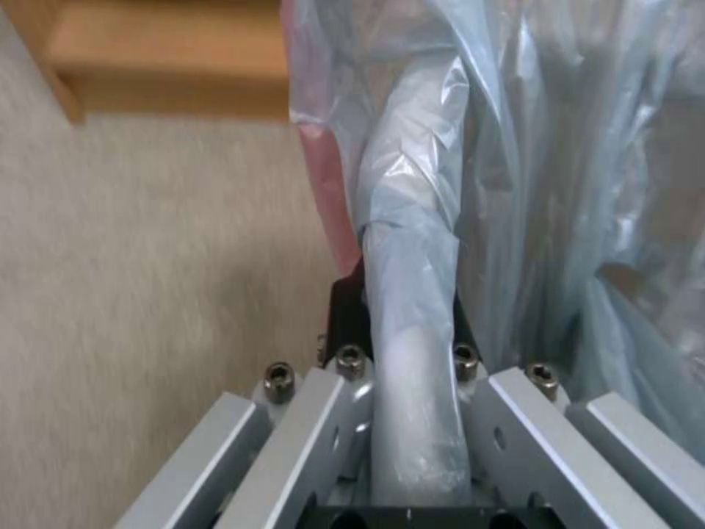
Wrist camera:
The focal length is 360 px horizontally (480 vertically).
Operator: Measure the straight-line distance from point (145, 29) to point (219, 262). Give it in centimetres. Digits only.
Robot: 21.5
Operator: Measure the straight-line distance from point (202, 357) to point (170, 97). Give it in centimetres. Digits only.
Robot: 24.3
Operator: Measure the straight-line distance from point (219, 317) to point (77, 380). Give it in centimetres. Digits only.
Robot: 12.5
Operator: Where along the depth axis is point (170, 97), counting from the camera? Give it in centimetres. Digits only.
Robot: 42.0
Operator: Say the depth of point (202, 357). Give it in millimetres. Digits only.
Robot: 333
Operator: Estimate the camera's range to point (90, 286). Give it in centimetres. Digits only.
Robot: 34.7
